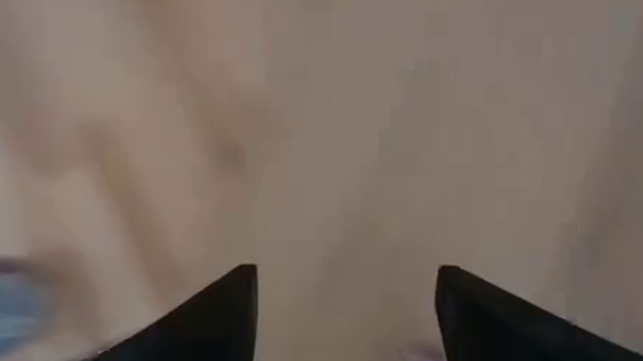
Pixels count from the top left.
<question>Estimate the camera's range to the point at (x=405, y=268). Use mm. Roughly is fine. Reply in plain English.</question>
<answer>The point at (x=405, y=268) has a depth from the camera of 272 mm.</answer>
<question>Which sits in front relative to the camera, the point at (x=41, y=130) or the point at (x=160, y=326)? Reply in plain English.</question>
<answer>From the camera's viewpoint, the closer of the point at (x=41, y=130) and the point at (x=160, y=326) is the point at (x=160, y=326).</answer>
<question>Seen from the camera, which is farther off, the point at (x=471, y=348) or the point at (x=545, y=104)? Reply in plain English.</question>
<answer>Comparing the point at (x=545, y=104) and the point at (x=471, y=348), the more distant object is the point at (x=545, y=104).</answer>
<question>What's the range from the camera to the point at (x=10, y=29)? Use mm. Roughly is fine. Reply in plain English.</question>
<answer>Looking through the camera, the point at (x=10, y=29) is about 389 mm away.</answer>
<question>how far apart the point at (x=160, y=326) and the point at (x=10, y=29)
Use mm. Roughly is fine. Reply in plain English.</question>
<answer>From the point at (x=160, y=326) to the point at (x=10, y=29) it is 420 mm.</answer>
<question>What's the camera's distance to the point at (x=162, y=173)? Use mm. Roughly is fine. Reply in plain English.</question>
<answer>The z-distance from the camera to the point at (x=162, y=173) is 353 mm.</answer>
